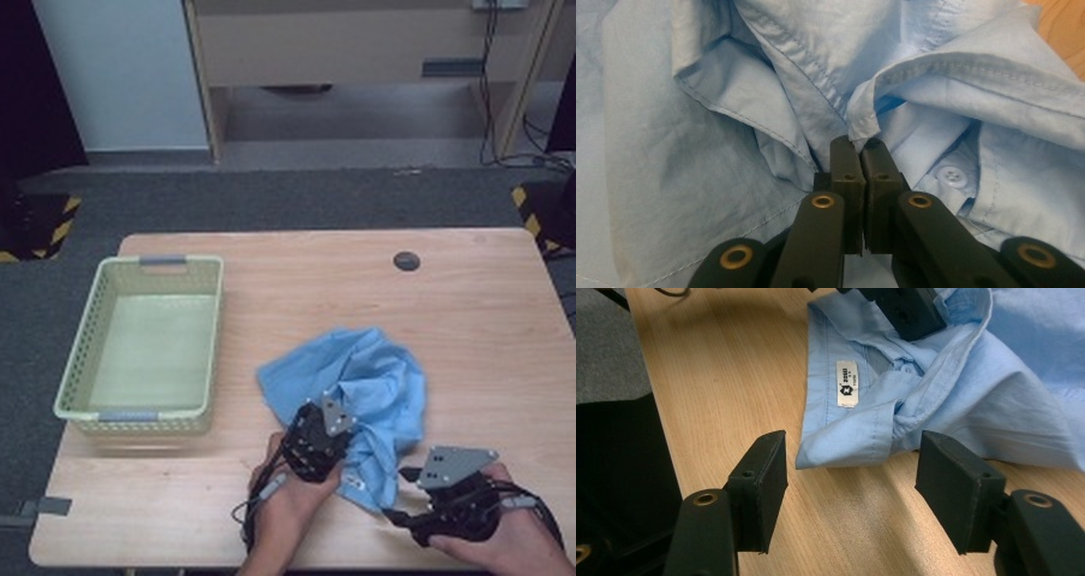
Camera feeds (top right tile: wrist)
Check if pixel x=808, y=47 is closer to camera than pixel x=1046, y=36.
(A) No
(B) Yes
(B)
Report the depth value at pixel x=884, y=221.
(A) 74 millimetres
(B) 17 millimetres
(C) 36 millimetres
(A)
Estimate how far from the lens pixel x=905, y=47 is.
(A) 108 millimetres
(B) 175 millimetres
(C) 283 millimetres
(A)
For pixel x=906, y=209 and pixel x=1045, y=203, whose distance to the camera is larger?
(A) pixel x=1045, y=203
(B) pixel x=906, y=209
(A)
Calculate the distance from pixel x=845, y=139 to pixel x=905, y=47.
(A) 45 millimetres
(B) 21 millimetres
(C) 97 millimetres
(A)
